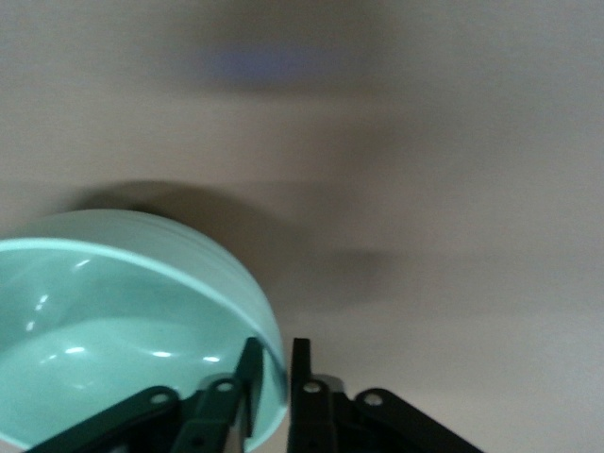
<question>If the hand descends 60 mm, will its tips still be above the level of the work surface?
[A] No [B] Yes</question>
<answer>A</answer>
